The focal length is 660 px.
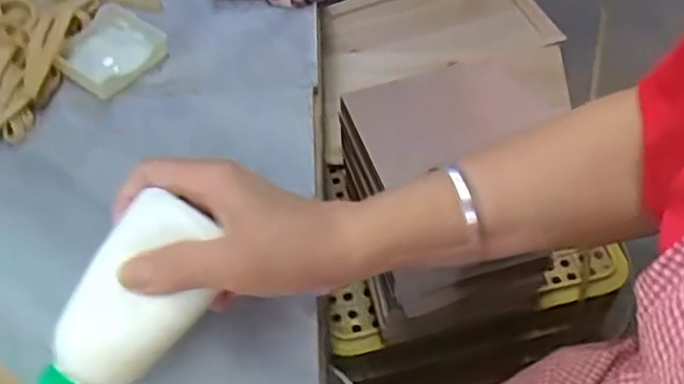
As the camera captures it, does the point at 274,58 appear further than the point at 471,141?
No

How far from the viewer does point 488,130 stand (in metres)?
1.060

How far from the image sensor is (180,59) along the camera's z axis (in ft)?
1.775

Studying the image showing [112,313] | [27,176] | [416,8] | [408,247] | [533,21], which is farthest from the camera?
[416,8]

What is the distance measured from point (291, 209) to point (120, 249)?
91 millimetres

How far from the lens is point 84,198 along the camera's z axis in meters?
0.475

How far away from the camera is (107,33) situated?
55.0 centimetres

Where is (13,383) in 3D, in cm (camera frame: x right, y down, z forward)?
(-19.1, 11.1, 38.9)

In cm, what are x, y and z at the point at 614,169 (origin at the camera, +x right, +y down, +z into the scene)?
(15.3, -1.3, 37.2)

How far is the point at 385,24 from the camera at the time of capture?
1.121m

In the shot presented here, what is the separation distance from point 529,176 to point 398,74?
61.8cm

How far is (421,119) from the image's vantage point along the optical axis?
100.9 cm

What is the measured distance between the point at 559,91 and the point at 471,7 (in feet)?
0.695

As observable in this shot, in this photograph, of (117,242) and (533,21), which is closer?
(117,242)

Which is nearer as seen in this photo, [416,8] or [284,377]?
[284,377]

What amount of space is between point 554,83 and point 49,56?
79.1 cm

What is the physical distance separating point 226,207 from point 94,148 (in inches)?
7.68

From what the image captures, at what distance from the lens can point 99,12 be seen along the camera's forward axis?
564mm

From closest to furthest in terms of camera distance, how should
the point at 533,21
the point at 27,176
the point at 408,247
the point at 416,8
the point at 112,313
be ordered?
1. the point at 112,313
2. the point at 408,247
3. the point at 27,176
4. the point at 533,21
5. the point at 416,8

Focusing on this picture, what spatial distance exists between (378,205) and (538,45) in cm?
76.6

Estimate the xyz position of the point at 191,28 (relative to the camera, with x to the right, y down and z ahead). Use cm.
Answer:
(-12.9, -14.1, 56.3)

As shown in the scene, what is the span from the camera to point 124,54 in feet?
1.786

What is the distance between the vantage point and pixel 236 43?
0.548 m
